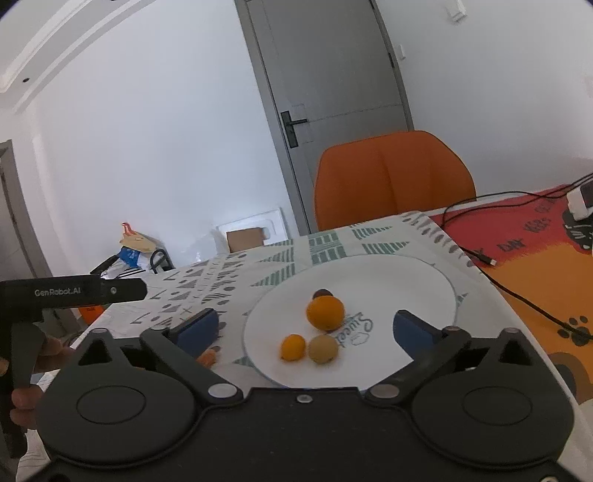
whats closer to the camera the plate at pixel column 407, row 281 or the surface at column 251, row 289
The plate at pixel column 407, row 281.
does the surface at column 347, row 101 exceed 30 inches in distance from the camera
Yep.
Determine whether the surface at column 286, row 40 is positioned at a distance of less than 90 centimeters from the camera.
Nope.
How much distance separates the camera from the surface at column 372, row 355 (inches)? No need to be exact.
~9 inches.
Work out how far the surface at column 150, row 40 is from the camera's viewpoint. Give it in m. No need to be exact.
~1.35 meters.
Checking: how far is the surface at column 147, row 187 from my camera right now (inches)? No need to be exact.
~69 inches.
